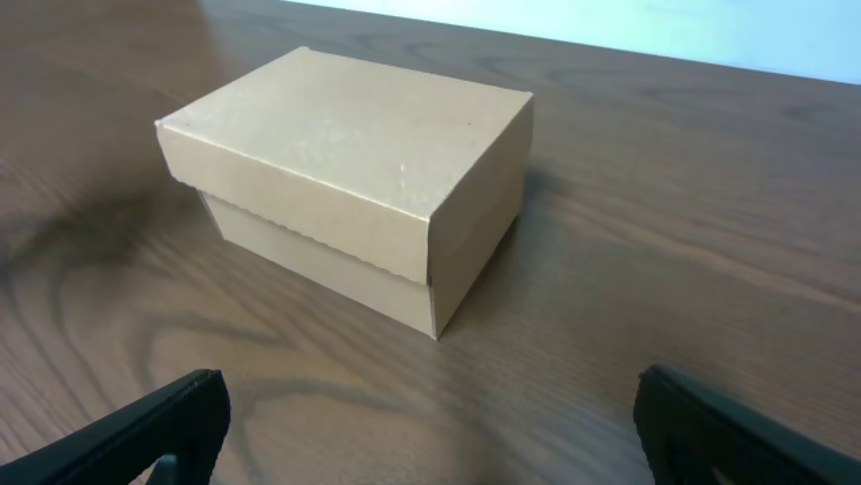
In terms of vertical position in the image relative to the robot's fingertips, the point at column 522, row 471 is further down.
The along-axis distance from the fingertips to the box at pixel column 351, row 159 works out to 0.149 m.
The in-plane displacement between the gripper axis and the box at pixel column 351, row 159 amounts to 0.039 m to the left and 0.016 m up.
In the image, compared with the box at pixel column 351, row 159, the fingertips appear lower.
